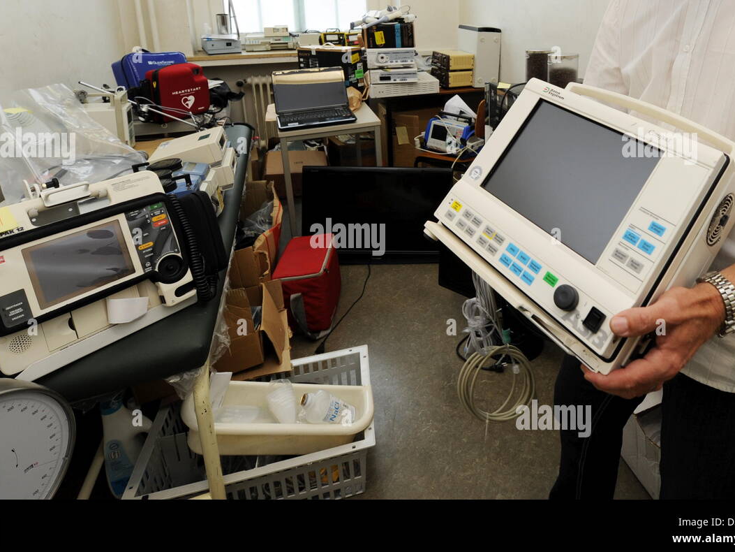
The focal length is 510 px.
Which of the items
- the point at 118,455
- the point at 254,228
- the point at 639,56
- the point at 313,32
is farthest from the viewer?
the point at 313,32

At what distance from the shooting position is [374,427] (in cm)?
177

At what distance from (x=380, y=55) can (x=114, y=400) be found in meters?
2.66

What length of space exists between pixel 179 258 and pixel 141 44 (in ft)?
11.3

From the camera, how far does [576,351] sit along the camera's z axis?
2.50 ft

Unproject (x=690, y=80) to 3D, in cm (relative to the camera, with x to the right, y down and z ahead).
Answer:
(49, -30, 79)

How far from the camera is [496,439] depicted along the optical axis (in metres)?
1.69

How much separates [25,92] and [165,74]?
0.58 m

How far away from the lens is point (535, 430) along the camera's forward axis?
1729mm

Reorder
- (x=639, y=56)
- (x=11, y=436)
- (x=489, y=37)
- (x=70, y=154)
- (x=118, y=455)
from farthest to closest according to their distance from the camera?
1. (x=489, y=37)
2. (x=70, y=154)
3. (x=118, y=455)
4. (x=639, y=56)
5. (x=11, y=436)

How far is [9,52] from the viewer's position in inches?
74.1

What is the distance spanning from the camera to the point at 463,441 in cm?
169

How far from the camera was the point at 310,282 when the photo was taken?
2141 mm

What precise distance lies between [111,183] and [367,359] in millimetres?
973

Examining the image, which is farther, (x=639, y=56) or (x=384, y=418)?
(x=384, y=418)

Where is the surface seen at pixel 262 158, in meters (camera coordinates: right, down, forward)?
(-0.88, -0.98, 4.16)

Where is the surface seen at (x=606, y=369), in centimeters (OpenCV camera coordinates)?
(33, 13, 72)

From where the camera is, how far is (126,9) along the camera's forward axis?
3609 millimetres

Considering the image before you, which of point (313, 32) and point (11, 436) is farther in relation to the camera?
point (313, 32)

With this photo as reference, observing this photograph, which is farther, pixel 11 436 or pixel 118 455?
pixel 118 455

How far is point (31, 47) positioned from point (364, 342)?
6.22 feet

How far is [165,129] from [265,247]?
80 cm

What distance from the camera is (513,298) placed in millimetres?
835
